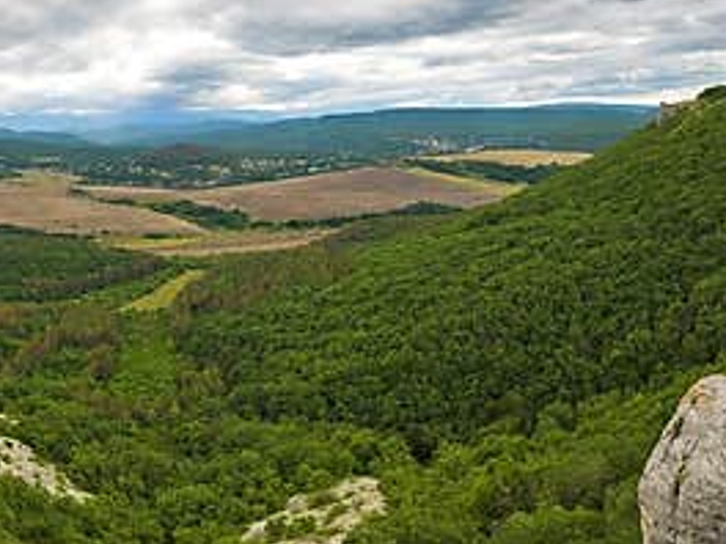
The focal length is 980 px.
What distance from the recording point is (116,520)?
66249mm

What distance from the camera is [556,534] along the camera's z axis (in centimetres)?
4381

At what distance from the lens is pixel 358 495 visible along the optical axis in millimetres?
71267

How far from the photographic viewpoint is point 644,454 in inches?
2090

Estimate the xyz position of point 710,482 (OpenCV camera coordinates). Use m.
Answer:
(9.00, 5.73, 27.71)

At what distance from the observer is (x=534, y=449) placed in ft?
232

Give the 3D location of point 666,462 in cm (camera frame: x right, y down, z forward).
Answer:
(875, 581, 3076)

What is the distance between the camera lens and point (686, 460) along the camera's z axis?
96.1 feet

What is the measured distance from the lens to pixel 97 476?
74635mm

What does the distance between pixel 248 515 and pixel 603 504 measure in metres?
30.4

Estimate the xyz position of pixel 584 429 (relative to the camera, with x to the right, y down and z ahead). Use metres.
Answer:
(14.51, 11.04, 69.91)

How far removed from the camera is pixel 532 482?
5702 cm

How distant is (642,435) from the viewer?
5873 centimetres

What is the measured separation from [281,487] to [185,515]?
28.3 ft
